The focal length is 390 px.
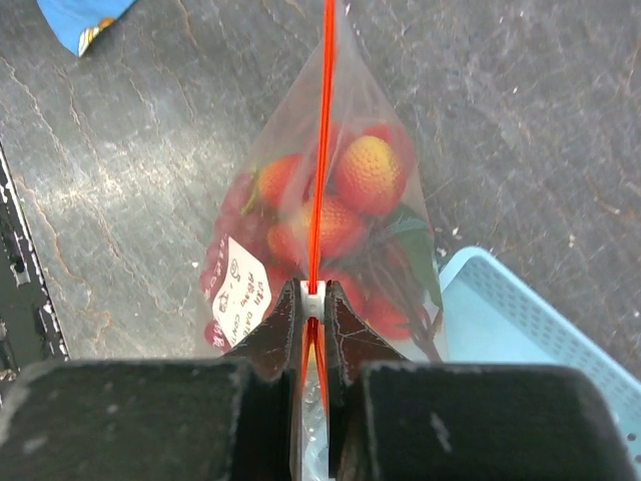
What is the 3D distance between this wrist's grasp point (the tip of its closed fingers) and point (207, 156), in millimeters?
243

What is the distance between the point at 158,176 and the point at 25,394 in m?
0.340

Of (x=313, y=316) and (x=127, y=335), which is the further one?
(x=127, y=335)

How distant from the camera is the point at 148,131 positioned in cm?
34.4

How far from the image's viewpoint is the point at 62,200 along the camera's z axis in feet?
1.094

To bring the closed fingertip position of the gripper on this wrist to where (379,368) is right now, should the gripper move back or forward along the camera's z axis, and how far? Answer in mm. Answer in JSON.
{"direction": "back", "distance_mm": 115}

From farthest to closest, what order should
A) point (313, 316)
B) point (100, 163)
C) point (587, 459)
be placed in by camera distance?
point (100, 163) > point (313, 316) > point (587, 459)

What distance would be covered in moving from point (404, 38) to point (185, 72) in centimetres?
20.9

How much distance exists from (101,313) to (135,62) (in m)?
0.222

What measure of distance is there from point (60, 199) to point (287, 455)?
355 millimetres

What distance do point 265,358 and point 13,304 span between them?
1.157 ft

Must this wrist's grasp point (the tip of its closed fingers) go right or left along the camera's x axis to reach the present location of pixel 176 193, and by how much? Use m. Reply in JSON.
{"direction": "left", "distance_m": 0.126}

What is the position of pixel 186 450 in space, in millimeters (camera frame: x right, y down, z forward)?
(-10, 16, 30)

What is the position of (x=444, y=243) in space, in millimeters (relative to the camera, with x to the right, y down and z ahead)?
(120, 1, 380)

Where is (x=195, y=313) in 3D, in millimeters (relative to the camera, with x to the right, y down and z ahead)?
(-111, 63, 346)

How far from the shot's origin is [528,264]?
0.392m

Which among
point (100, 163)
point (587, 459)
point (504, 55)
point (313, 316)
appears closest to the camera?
point (587, 459)

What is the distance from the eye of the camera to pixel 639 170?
41.1cm

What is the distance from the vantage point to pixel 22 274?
1.076 ft

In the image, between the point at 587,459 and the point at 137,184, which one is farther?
the point at 137,184

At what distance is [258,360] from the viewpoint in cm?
7.7

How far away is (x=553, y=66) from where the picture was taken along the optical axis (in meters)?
0.399

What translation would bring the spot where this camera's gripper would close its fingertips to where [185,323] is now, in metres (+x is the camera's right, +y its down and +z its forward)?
(-0.118, 0.055, 0.196)

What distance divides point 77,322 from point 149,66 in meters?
0.232

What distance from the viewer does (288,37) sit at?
0.362m

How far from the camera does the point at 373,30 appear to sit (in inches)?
14.70
